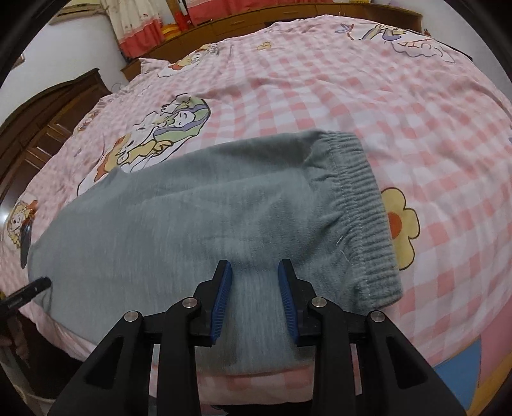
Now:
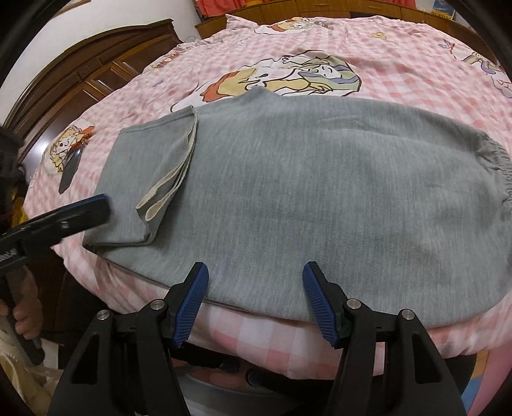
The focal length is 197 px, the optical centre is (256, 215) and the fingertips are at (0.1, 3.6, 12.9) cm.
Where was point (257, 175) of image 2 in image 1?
[98, 255]
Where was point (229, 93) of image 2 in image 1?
[108, 168]
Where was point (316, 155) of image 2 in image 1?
[123, 231]
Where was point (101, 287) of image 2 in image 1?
[58, 338]
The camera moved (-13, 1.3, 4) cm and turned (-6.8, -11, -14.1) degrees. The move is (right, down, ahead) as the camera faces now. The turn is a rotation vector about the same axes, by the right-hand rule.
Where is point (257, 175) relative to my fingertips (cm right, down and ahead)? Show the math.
Same point in image 1: (98, 255)
Lens distortion: too large to triangulate
Depth by eye ≈ 13.9 cm
Right of the camera = (x − centre x) × depth / focal length = (257 − 256) × 13.9 / 197 = 0.1 cm
Down from the camera = (y − centre y) × depth / focal length = (175 − 215) × 13.9 / 197 = -2.8 cm
From the fingertips = (right, down, depth) − fingertips = (0.1, -2.8, 13.9) − (0.1, 3.6, 12.9) = (0.0, -6.4, 1.0) cm
Would the fingertips close on that exact spot? no
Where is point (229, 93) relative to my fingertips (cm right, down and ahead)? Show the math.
Same point in image 1: (108, 168)
Lens distortion: too large to triangulate
Depth by eye ≈ 24.8 cm
Right of the camera ≈ -4.0 cm
Down from the camera ≈ -17.9 cm
From the fingertips = (right, down, depth) − fingertips = (-4.0, -17.9, 24.8) − (0.1, 3.6, 12.9) = (-4.1, -21.5, 11.9) cm
Would the fingertips close on that exact spot? no
